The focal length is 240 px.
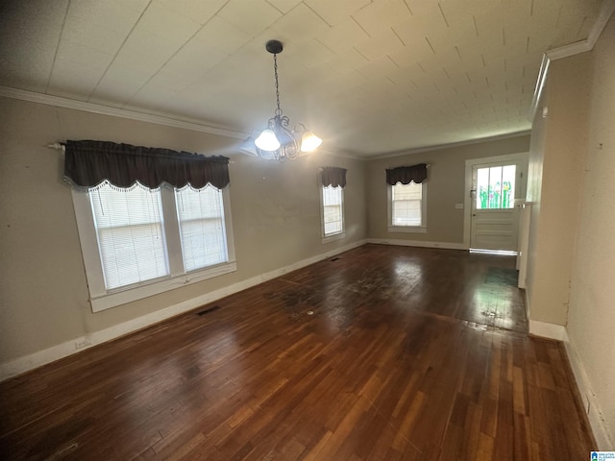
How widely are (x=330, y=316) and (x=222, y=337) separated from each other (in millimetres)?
1254

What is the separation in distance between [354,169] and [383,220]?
1.76 metres

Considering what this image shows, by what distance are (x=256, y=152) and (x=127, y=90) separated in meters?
1.42

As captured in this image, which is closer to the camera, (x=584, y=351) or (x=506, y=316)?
(x=584, y=351)

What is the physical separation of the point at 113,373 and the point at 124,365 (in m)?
0.10

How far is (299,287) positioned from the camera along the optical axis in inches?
156

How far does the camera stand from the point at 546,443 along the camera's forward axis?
1319 millimetres

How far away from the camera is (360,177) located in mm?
7012

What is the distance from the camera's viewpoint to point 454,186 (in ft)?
19.4

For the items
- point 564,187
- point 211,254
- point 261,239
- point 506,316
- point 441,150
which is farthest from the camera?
point 441,150

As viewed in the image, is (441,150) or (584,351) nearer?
(584,351)

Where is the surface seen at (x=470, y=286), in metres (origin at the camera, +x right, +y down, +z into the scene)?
(2.46, 0.85, 3.59)

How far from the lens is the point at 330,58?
6.52 ft

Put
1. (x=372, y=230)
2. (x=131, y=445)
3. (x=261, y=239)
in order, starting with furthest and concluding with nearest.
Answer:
(x=372, y=230) > (x=261, y=239) > (x=131, y=445)

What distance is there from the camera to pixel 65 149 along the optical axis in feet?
7.63

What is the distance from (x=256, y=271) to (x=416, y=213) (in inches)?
186

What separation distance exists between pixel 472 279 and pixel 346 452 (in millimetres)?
3560

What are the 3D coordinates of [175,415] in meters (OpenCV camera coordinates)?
(-0.92, 1.28, 1.65)

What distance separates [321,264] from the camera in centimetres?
532

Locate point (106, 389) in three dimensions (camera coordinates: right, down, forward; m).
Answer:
(-1.64, 1.30, 1.94)

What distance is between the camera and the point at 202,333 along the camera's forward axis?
8.86ft

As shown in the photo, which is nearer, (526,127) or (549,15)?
(549,15)

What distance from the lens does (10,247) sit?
6.96 ft
